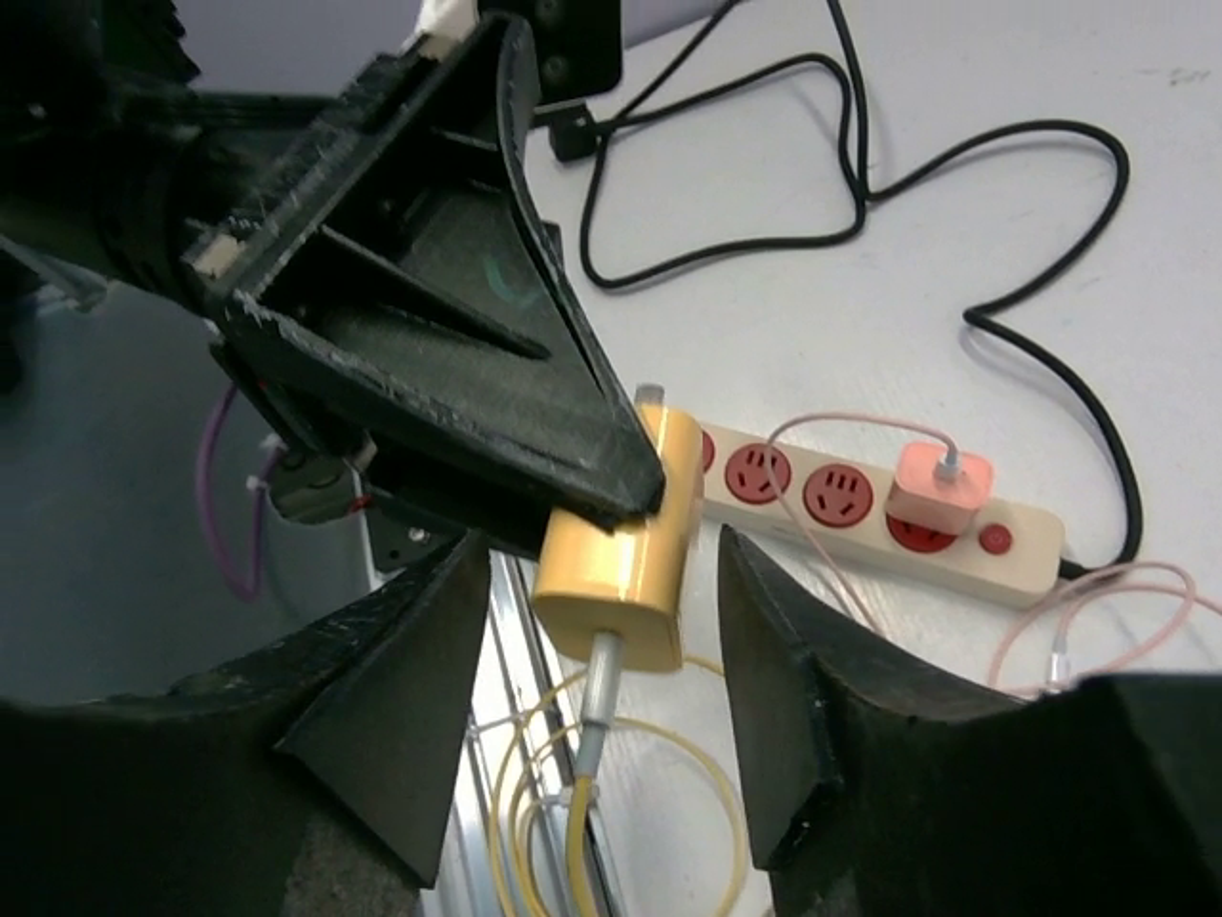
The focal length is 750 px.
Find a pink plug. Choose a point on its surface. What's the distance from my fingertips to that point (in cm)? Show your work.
Where the fingertips would meet: at (599, 548), depth ≈ 14.9 cm
Pink plug: at (940, 491), depth ≈ 34.9 cm
Forward = object depth − fingertip depth = 34.9 − 14.9 = 20.0 cm
Right of the fingertips ≈ 15.2 cm
Down from the fingertips ≈ -0.1 cm
Distance = √(forward² + right² + down²) = √(20.0² + 15.2² + (-0.1)²) = 25.1 cm
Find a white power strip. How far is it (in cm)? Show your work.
Position in the image: (1003, 562)
Edges: (865, 561), (888, 470)
Span in pixels = √((888 − 865)² + (561 − 470)²) = 94 px
True span ≈ 5.1 cm
Distance from the camera = focal length × true span ÷ span in pixels = 750 × 5.1 ÷ 94 = 40.7 cm
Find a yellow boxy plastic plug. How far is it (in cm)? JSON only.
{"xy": [600, 581], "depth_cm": 13.1}
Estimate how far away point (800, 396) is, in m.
0.468
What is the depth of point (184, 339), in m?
0.599
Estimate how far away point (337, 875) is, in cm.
7.5
